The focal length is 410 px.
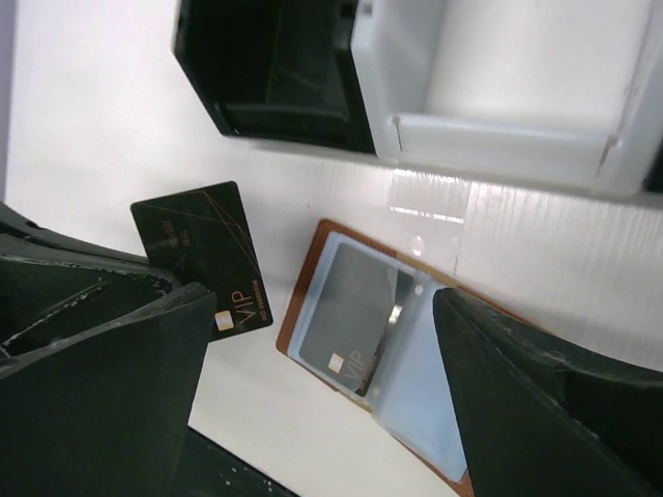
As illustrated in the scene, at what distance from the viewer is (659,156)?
0.496ft

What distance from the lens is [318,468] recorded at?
0.284m

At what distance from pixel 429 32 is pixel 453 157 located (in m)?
0.076

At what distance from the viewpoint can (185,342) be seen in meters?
0.122

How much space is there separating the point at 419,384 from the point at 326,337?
0.219 ft

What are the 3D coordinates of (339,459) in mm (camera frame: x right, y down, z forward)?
(7, 146, 275)

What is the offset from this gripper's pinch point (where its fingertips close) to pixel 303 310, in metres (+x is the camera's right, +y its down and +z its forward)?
(-0.015, 0.026, 0.133)

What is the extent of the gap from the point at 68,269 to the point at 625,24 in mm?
287

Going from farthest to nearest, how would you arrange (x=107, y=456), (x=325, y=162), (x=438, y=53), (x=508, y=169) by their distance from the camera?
(x=325, y=162)
(x=438, y=53)
(x=508, y=169)
(x=107, y=456)

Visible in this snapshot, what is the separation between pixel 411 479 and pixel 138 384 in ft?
0.707

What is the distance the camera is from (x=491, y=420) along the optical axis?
0.098 metres

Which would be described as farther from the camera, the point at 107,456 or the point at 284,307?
the point at 284,307

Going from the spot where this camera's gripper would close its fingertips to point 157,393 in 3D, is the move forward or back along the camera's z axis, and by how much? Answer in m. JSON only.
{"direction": "back", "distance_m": 0.046}

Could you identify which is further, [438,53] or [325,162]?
[325,162]

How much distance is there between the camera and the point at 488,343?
99mm

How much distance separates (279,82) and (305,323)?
0.172m

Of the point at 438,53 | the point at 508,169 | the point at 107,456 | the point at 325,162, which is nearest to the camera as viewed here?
the point at 107,456

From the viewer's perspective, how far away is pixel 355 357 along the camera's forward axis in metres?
0.261

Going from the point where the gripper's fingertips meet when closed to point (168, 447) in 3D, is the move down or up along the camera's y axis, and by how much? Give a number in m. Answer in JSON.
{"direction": "down", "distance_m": 0.037}

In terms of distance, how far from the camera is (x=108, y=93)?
40.1 centimetres

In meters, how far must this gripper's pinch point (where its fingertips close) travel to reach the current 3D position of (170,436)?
0.066

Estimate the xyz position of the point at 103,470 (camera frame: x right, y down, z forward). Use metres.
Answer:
(-0.044, 0.044, 0.079)

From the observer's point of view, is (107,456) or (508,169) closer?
(107,456)

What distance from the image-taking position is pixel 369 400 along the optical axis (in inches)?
10.09

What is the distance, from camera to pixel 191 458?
351 mm

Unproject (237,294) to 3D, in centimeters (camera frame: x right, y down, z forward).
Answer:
(-4.9, 2.6, 21.8)
